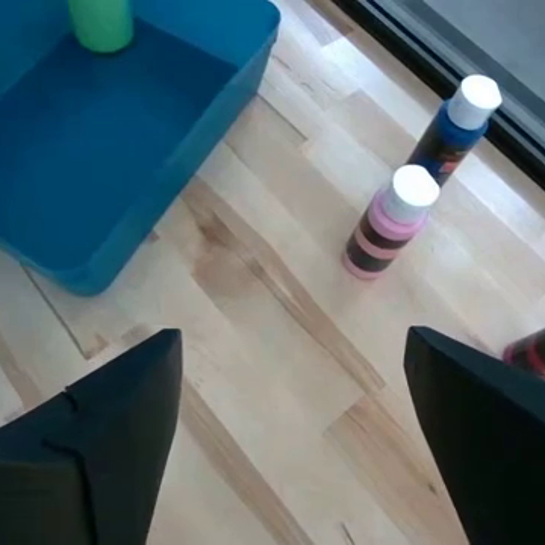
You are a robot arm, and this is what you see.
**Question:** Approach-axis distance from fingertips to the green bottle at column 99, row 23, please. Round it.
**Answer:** 34 cm.

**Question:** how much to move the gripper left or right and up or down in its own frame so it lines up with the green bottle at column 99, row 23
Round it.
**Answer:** The gripper should go 14 cm left and 10 cm up.

